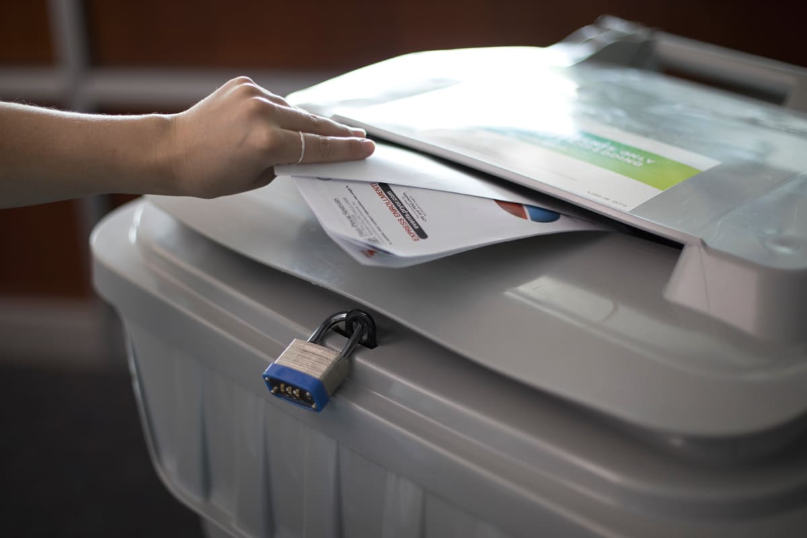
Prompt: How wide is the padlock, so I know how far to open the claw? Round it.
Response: approx. 4cm

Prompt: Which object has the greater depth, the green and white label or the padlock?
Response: the green and white label

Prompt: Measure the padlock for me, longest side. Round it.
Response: approx. 8cm

